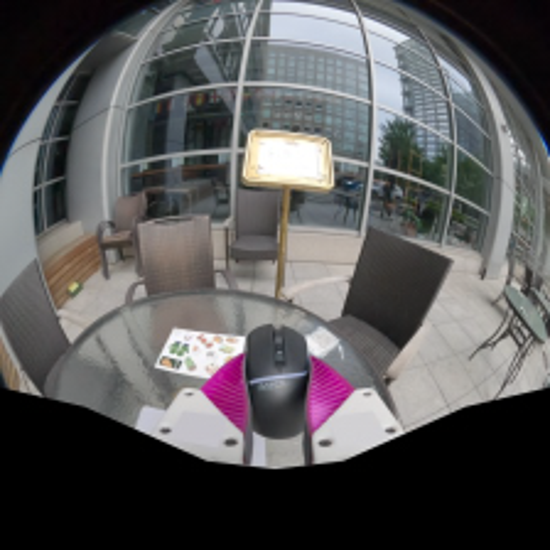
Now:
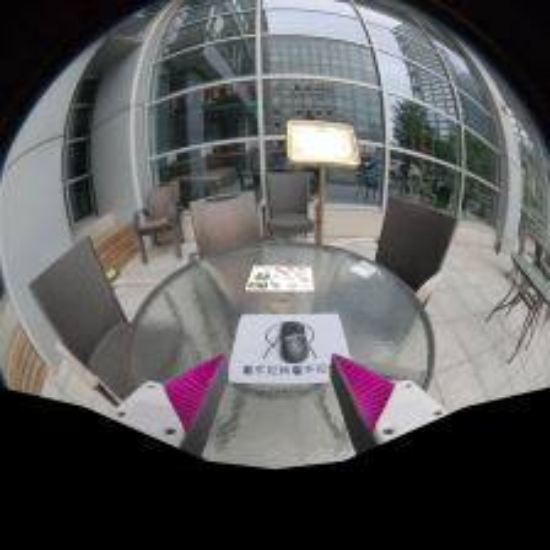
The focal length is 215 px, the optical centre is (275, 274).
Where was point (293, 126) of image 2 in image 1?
[255, 137]
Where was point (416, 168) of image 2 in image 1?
[400, 189]
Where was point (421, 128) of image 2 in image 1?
[409, 148]
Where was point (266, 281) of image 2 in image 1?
[181, 356]
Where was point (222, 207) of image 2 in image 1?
[172, 231]
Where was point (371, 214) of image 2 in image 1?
[348, 239]
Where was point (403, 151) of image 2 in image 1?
[388, 171]
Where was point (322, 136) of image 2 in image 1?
[290, 150]
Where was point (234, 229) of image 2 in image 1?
[184, 257]
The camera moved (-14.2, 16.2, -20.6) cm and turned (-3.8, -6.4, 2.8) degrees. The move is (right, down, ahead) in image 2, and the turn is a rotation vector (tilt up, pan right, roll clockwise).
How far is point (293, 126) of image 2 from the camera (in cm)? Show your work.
Same point in image 1: (255, 137)
Lens distortion: too large to triangulate
Estimated depth ≈ 109.7 cm
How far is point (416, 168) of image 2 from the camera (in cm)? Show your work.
Same point in image 1: (400, 189)
Lens distortion: too large to triangulate
Estimated depth ≈ 259.0 cm
